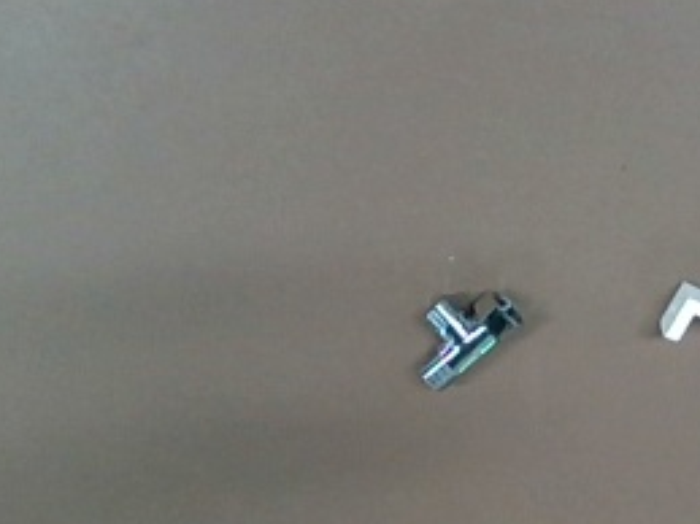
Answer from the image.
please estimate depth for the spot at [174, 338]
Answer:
around 583 mm
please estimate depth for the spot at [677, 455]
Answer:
around 538 mm
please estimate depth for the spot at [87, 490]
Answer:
around 611 mm
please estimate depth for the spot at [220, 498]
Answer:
around 596 mm
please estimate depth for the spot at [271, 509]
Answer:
around 591 mm
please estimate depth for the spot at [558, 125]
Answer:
around 518 mm
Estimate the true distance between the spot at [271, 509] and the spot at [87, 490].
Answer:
around 101 mm
